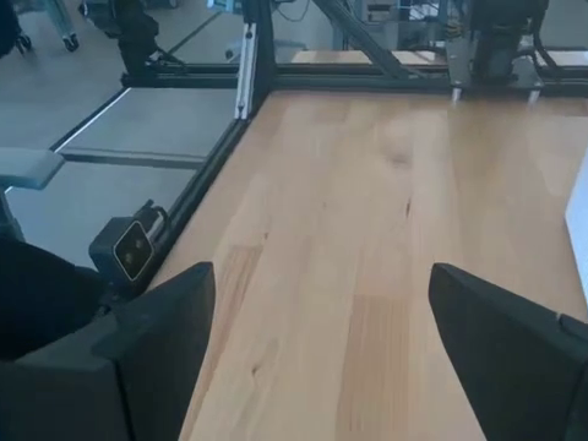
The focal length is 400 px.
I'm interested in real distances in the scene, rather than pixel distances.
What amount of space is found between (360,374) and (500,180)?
290 mm

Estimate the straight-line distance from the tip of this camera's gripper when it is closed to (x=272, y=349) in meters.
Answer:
0.21

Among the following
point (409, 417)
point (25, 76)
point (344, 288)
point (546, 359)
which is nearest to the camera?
point (546, 359)

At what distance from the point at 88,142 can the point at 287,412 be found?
2289 millimetres

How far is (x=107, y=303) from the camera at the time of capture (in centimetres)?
34.5

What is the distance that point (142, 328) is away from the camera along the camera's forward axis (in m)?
0.07

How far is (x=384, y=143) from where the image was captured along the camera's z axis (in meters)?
0.52

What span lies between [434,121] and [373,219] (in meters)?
0.23

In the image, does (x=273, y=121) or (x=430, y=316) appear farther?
(x=273, y=121)

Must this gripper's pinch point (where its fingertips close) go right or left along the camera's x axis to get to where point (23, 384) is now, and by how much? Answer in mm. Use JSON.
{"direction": "left", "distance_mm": 37}

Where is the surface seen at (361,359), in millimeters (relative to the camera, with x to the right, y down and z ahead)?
(51, 103, 294)

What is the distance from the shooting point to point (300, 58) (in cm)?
73.3

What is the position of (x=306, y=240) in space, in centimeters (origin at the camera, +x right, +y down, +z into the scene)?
(1.3, 2.0, 39.5)

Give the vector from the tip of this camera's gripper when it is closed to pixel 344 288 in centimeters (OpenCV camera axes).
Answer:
(3.5, 4.0, 23.8)

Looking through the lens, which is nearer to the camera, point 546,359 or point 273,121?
point 546,359

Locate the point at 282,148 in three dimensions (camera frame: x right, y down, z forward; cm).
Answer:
(-1.6, -9.6, 53.2)

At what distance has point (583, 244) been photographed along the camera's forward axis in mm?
335

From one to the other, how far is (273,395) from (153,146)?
1976 mm

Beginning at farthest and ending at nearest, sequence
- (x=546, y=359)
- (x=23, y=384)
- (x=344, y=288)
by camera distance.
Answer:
(x=344, y=288) > (x=546, y=359) > (x=23, y=384)

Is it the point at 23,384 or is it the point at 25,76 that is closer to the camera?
the point at 23,384

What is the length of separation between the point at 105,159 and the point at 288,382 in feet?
6.66

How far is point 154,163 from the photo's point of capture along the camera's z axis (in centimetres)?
192.0

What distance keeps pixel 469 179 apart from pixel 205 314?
1.395ft

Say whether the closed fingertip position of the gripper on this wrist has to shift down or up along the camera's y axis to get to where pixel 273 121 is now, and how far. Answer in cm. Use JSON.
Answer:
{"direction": "up", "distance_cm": 16.6}

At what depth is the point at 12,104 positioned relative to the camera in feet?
9.19

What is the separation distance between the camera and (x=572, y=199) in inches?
14.52

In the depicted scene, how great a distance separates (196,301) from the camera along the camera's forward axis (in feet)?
0.29
